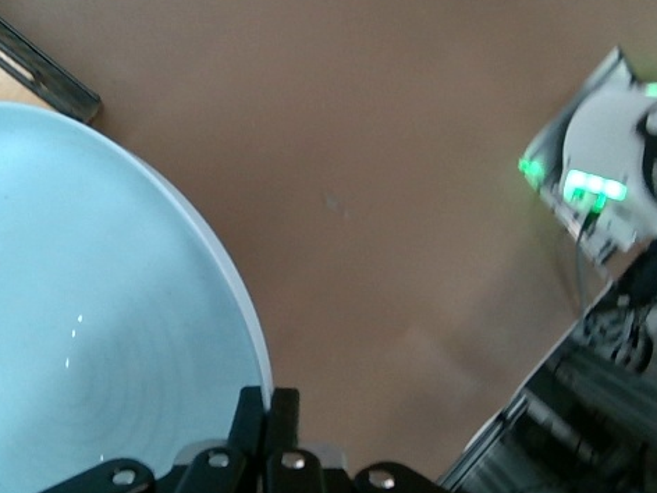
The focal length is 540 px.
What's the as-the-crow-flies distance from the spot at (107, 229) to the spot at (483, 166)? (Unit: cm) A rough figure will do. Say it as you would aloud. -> Fifty-six centimetres.
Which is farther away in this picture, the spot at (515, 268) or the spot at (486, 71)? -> The spot at (515, 268).
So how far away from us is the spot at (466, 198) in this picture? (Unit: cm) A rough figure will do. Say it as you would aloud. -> Sixty-six centimetres.
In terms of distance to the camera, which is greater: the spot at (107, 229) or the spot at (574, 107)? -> The spot at (574, 107).
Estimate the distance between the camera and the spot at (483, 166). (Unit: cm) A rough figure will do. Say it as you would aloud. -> Sixty-six centimetres.
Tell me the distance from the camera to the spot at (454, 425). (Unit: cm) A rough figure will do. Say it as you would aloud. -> Seventy-seven centimetres.
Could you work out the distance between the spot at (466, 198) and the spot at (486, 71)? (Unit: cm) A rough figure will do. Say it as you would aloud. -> Fifteen centimetres.
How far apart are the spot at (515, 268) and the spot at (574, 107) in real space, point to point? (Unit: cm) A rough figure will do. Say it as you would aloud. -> Twenty-two centimetres.
